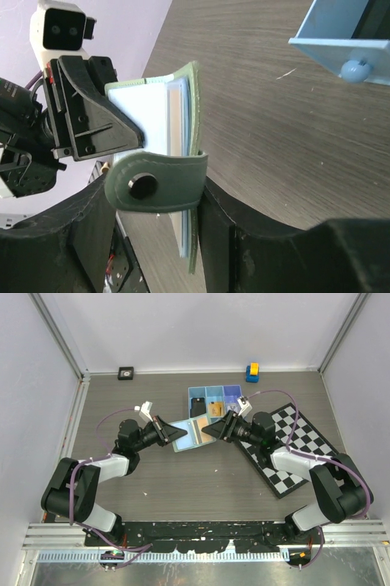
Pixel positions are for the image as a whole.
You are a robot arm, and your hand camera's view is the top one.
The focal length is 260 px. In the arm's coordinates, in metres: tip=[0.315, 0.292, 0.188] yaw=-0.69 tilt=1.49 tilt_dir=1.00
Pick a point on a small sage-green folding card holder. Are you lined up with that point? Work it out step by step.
Small sage-green folding card holder: at (153, 116)
Spot straight below the gripper: (318, 222)
Gap right in the picture ≈ -0.014 m
Gap up in the picture ≈ 0.056 m
Picture right, in the arm's axes = (cos(yaw), sin(yaw)) = (cos(-0.69), sin(-0.69)) = (0.771, -0.637)
Picture up, in the arm's axes = (-sin(yaw), cos(yaw)) = (0.637, 0.771)
Move = gap right × picture right + gap up × picture up = -0.014 × (0.771, -0.637) + 0.056 × (0.637, 0.771) = (0.025, 0.052) m
Goal = tip + move = (0.315, 0.292) + (0.025, 0.052) = (0.340, 0.344) m
Distance to move = √(0.025² + 0.052²) = 0.058 m
Lined up (within 0.02 m)? 0.058 ≥ 0.02, so no
